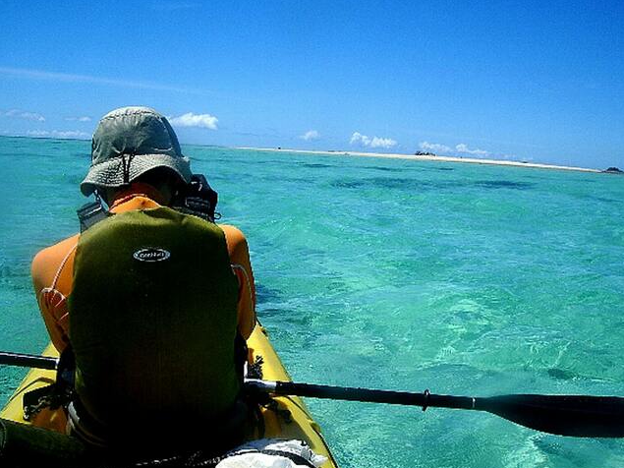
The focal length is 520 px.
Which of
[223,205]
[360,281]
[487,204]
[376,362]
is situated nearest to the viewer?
[376,362]

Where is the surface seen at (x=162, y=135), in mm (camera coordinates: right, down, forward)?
(-649, -429, 2302)

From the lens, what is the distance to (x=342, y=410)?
195 inches

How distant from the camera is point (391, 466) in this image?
13.8 ft

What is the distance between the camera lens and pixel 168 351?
161 centimetres

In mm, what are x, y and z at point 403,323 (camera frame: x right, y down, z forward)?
(1318, 1296, 7519)

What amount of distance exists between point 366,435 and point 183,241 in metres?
3.58

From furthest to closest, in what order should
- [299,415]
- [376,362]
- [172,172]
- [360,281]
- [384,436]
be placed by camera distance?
[360,281] → [376,362] → [384,436] → [299,415] → [172,172]

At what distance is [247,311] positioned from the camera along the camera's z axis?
7.56 ft

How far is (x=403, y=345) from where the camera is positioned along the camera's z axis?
6729 millimetres

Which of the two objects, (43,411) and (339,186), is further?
(339,186)

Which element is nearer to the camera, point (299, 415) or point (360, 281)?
point (299, 415)

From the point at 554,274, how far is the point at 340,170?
1785 inches

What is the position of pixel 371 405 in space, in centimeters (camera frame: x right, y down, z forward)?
(60, 170, 516)

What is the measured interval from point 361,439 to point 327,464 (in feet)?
7.46

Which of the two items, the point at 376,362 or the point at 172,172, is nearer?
the point at 172,172

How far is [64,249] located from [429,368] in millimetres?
5063

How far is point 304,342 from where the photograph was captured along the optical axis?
644 cm

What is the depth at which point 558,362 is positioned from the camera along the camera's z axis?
20.9 feet

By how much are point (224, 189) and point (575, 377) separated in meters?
22.9

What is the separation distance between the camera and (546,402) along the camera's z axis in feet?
8.93

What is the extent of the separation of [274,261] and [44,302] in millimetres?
9046

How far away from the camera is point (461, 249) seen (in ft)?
44.4
